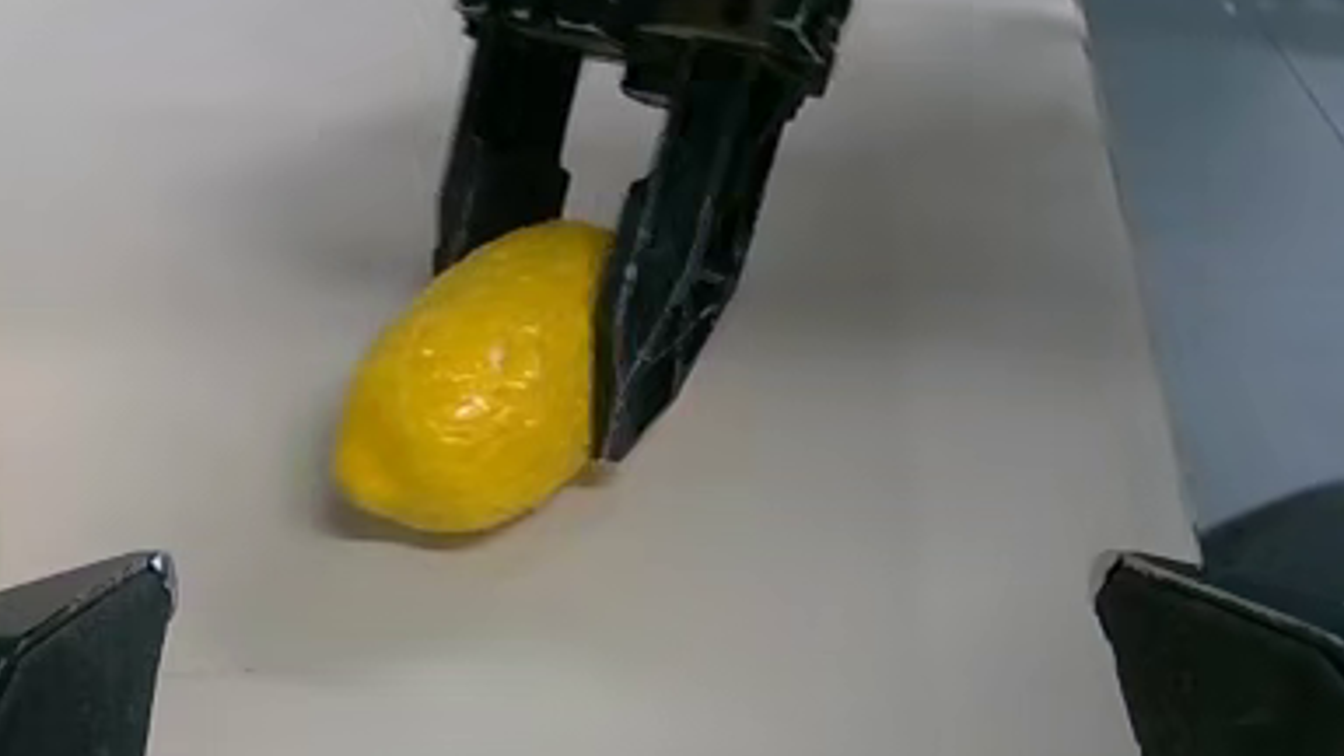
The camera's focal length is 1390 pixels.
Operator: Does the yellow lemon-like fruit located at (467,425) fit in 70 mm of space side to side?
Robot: yes
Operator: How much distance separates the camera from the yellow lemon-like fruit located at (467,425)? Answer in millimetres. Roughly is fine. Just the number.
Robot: 238
